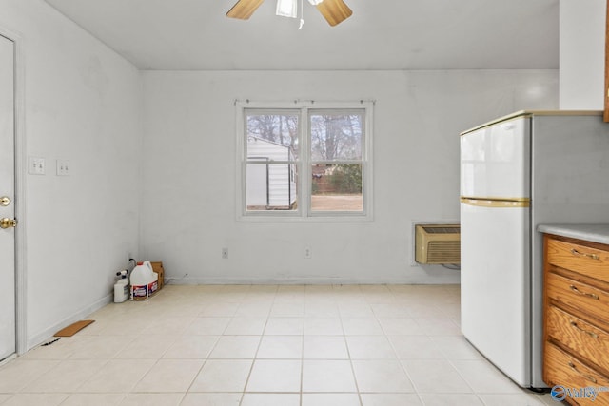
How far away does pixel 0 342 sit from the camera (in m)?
2.16

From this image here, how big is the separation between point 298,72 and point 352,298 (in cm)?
258

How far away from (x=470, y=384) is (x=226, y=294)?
2.45 m

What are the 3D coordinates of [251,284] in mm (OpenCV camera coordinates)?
(-611, 947, 3980)

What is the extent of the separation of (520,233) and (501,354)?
727mm

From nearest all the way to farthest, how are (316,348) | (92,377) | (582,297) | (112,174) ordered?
(582,297)
(92,377)
(316,348)
(112,174)

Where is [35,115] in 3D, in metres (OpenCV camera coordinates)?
(-1.91, -0.62, 2.44)

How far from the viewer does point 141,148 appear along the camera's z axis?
13.0ft

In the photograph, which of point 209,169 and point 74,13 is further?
point 209,169

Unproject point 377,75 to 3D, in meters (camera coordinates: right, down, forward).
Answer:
(0.84, -1.47, 3.96)

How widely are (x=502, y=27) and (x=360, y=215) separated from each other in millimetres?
2230

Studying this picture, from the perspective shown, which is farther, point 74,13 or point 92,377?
point 74,13

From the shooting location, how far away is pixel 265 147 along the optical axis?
4.08 m

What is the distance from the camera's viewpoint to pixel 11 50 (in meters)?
2.24

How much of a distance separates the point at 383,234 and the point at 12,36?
11.9 ft

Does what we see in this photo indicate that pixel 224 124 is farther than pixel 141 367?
Yes

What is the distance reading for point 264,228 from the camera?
401 centimetres

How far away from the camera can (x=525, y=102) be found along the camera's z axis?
3.92m

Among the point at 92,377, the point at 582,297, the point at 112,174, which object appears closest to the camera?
the point at 582,297

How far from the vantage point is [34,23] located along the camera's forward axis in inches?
95.7

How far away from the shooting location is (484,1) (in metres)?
2.54

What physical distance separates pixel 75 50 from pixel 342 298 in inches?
129

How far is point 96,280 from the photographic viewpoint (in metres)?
3.19
